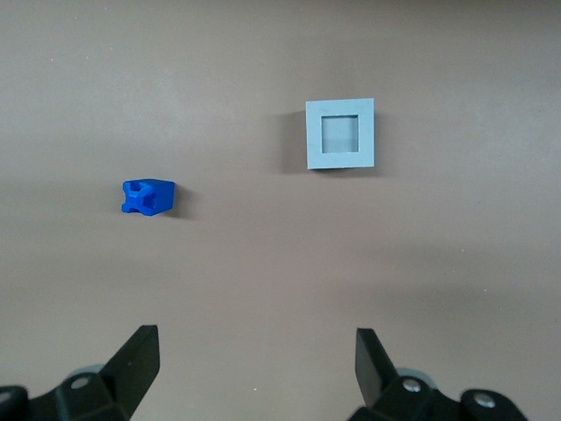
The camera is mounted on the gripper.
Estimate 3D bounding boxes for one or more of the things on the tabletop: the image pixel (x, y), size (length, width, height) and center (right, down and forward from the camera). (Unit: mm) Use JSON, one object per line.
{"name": "blue plastic block", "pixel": [145, 196], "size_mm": [50, 47, 88], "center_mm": [-193, -23, 512]}

